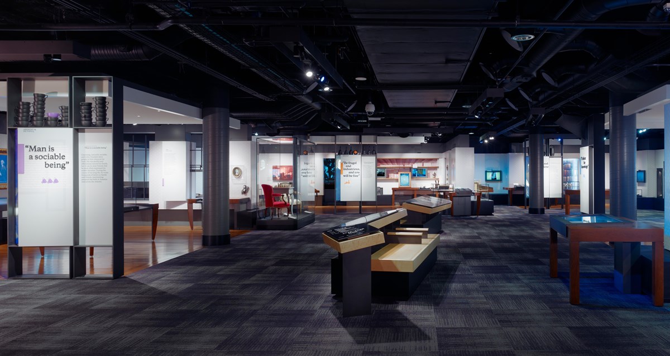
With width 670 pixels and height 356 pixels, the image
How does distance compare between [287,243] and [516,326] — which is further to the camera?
[287,243]

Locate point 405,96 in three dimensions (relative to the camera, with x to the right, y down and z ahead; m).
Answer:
(1.67, -1.94, 9.99)

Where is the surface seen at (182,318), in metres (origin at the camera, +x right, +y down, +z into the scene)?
(-1.53, 1.41, 4.23)

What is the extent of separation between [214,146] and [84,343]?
5.68 m

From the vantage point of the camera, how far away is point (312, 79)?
311 inches

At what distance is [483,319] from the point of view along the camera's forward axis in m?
4.13

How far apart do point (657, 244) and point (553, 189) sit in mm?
16200

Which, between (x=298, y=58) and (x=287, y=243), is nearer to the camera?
(x=298, y=58)

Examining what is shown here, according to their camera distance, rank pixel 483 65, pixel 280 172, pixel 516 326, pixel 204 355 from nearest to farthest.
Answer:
1. pixel 204 355
2. pixel 516 326
3. pixel 483 65
4. pixel 280 172

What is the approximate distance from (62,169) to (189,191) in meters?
7.45

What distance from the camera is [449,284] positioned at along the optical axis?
5.45 metres

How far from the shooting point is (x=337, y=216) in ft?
50.2

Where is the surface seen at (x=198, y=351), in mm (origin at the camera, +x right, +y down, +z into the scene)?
(-1111, 1409, 3418)

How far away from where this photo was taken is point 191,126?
40.9ft

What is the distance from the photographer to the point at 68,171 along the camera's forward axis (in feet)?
19.8

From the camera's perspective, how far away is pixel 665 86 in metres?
6.24

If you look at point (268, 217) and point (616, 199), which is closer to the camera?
point (616, 199)

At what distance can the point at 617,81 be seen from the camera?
309 inches

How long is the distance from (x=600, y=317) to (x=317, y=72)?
5.44 m

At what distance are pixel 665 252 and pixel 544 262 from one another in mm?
1849

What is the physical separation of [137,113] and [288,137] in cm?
575

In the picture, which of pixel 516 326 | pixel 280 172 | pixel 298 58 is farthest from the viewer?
pixel 280 172

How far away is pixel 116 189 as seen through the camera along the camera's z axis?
6105mm
